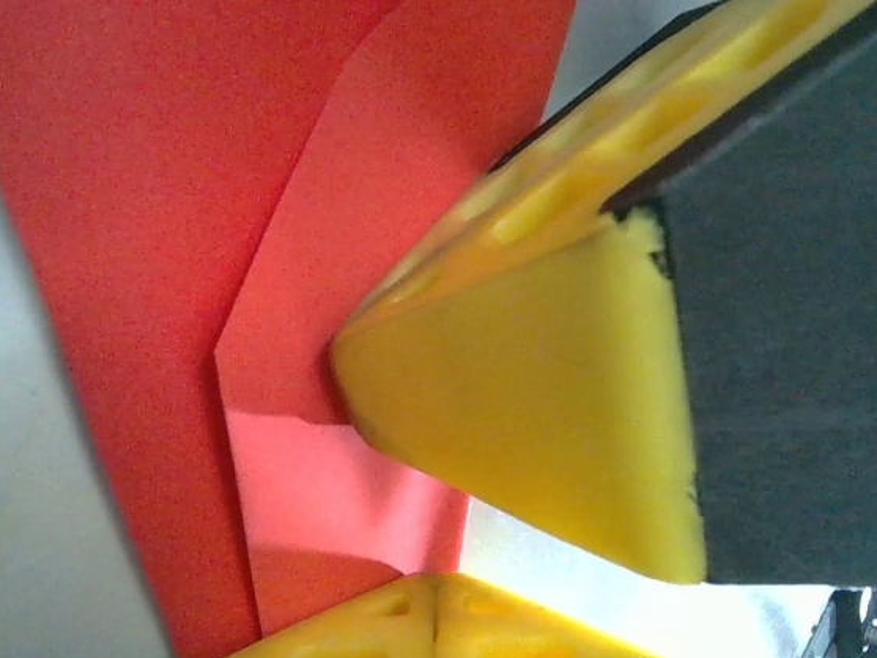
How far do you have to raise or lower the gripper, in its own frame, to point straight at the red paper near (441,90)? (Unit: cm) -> 7.1 centimetres up
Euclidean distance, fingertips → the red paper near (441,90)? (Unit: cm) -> roughly 7.4 centimetres
